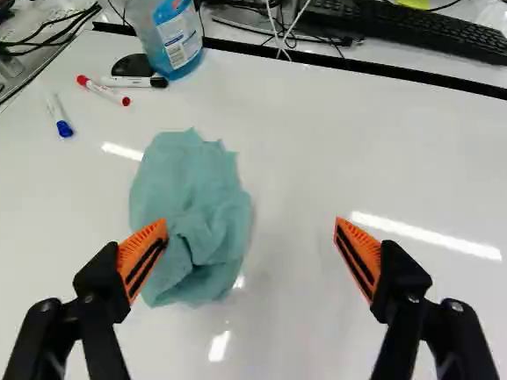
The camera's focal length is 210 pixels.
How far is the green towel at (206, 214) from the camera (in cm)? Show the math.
Actual span ~ 14.1 cm
Edge pixels: (131, 226), (250, 208)
Apparent span = sqrt((250 - 131)**2 + (226 - 208)**2) = 120 px
Distance from the camera = focal length * actual span / apparent span = 210 * 14.1 / 120 = 24.7 cm
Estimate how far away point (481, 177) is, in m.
0.295
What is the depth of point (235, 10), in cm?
47.2
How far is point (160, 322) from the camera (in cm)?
21.4
